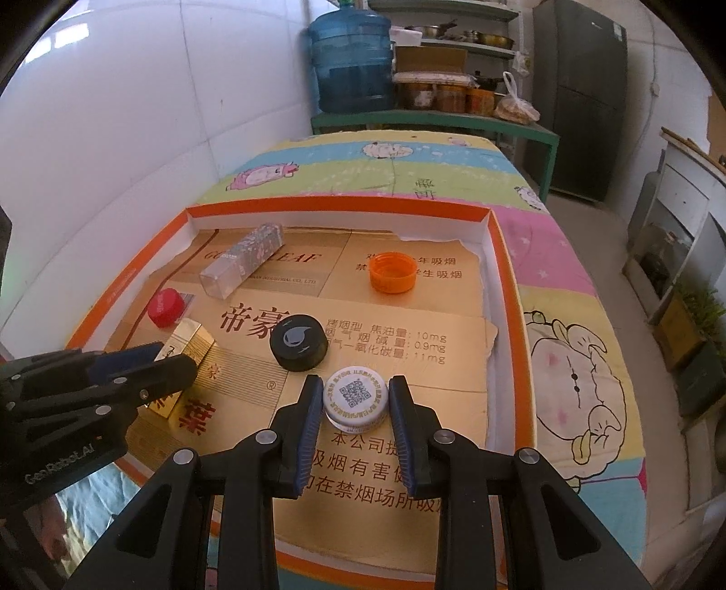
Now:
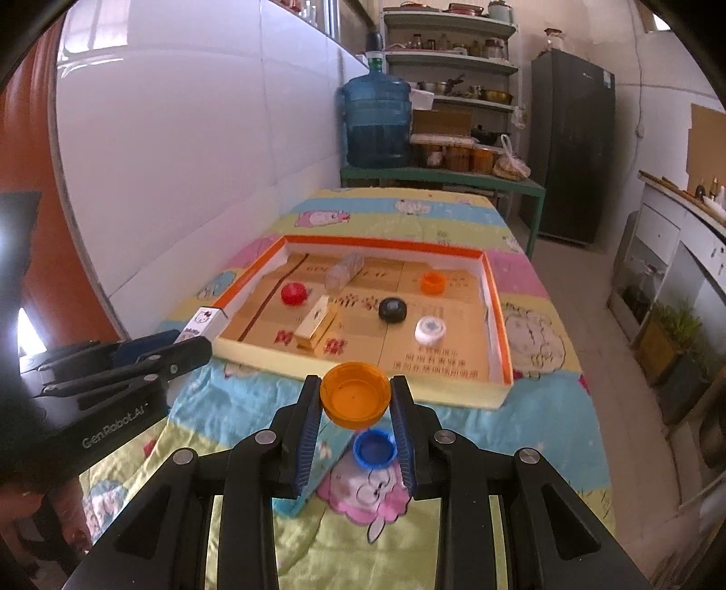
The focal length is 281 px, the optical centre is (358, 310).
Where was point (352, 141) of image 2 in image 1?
[323, 86]
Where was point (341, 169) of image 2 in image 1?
[312, 118]
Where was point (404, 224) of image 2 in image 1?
[368, 172]
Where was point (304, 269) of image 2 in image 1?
[201, 258]
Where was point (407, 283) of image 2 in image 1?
[345, 275]
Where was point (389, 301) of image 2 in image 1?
[289, 326]
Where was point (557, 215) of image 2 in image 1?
[565, 169]
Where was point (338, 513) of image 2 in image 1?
out of view
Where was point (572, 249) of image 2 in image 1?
[582, 207]
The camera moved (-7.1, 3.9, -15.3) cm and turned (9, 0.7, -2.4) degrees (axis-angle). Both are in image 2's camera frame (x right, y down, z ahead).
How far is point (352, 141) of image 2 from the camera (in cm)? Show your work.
Match in image 1: (323, 86)
Lens distortion: too large to triangulate
Depth ≈ 96.8 cm
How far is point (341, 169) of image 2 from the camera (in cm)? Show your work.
Match in image 1: (312, 118)
Lens distortion: too large to triangulate
Depth ≈ 98.8 cm
